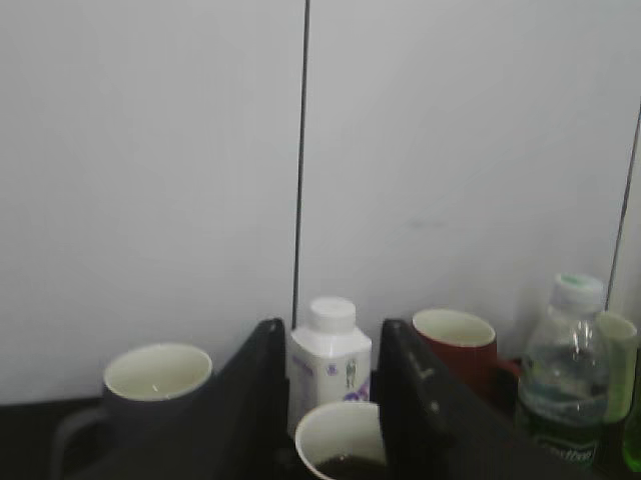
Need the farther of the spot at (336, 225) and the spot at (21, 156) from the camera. the spot at (336, 225)
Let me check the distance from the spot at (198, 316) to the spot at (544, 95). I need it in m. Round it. ~0.42 metres
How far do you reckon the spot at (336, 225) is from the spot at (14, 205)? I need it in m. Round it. ~0.28 metres
